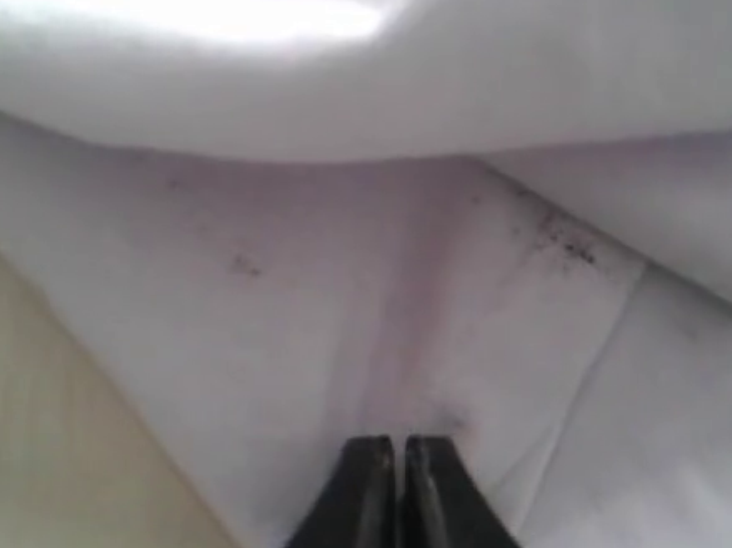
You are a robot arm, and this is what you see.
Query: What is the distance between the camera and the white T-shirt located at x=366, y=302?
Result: About 125 mm
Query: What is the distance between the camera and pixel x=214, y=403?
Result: About 123 mm
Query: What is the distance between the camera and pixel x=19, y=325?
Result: About 135 mm
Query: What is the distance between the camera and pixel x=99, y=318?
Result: About 127 mm
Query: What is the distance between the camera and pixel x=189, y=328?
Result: About 125 mm
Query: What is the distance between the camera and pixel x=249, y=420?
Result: About 122 mm
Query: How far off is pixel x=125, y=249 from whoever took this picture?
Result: About 128 mm
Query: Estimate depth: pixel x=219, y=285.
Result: About 126 mm
